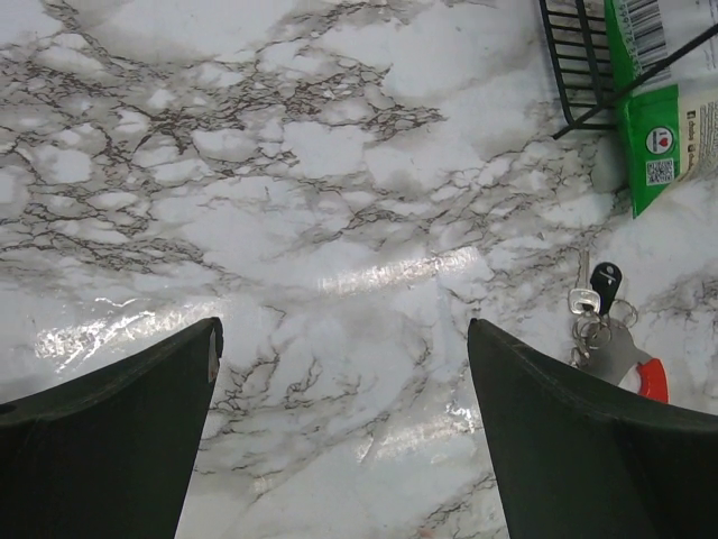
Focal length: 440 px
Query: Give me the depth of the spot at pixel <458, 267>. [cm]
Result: 32.2 centimeters.
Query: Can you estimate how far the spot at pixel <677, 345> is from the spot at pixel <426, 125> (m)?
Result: 0.280 meters.
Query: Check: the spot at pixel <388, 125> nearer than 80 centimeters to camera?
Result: Yes.
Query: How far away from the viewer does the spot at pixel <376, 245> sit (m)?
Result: 0.307 meters.
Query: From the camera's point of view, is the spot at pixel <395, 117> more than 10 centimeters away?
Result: Yes.
